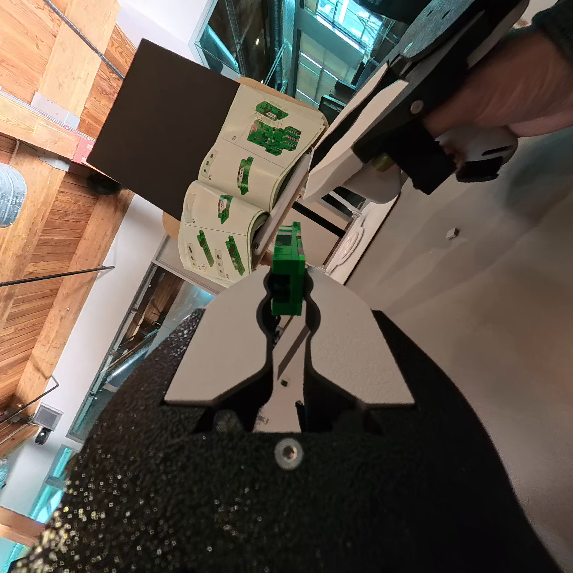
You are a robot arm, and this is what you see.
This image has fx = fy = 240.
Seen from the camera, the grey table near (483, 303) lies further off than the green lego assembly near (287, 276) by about 0.03 m.
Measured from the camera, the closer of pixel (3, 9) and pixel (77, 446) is pixel (3, 9).
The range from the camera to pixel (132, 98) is 0.51 m.
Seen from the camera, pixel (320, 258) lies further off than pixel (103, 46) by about 1.72 m.
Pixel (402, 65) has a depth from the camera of 0.16 m.
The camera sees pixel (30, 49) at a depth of 2.05 m.
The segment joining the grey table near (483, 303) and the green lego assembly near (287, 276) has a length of 0.13 m.
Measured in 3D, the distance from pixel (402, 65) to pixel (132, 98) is 0.59 m.
